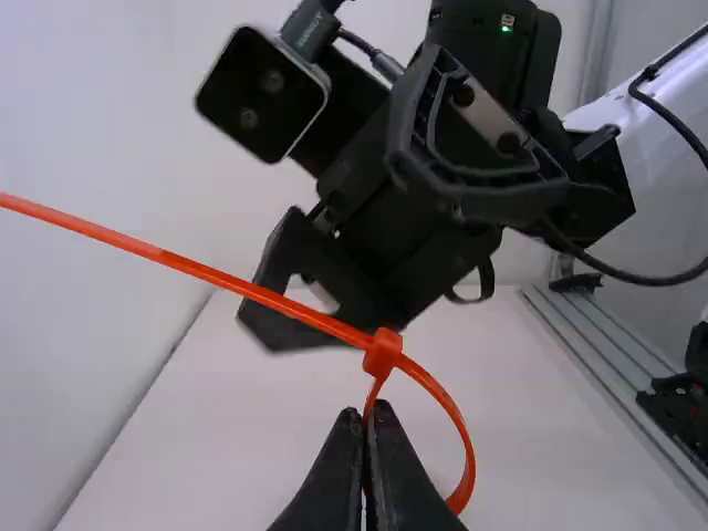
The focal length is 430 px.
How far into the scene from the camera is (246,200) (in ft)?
3.031

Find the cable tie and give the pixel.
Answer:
[221, 279]

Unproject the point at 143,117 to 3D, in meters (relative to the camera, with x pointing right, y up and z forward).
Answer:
(-0.357, 0.246, 0.693)

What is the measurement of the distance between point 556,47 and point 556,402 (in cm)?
51.8

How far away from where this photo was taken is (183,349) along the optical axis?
758 millimetres

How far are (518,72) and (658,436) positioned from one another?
1.682 ft

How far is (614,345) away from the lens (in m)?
0.693

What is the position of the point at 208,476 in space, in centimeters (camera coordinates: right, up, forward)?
(-18.0, -23.9, 49.6)

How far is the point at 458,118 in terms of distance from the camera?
14.3 centimetres

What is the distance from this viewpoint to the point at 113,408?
579mm

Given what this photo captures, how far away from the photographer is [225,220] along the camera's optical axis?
939mm

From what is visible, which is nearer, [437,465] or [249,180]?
[437,465]

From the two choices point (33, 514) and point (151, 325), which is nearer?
point (33, 514)

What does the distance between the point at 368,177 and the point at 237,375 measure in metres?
0.585

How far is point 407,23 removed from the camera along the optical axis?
2.633ft

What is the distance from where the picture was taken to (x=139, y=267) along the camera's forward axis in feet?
2.192

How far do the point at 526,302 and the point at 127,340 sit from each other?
737 millimetres

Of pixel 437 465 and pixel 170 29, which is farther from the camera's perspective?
pixel 170 29
